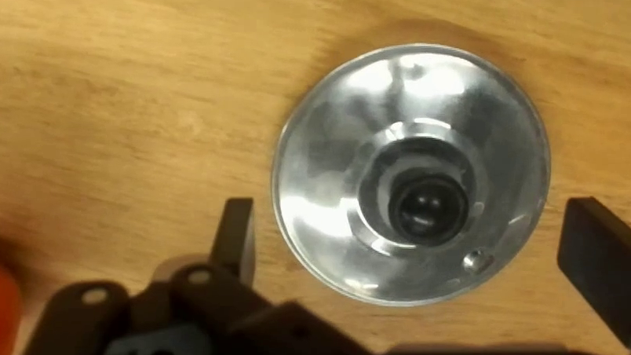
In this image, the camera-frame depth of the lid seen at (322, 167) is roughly 7.8 in.
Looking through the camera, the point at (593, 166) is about 8.3 in away.
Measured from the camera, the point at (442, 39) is 7.6 in away.
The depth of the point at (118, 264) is 8.6 in.
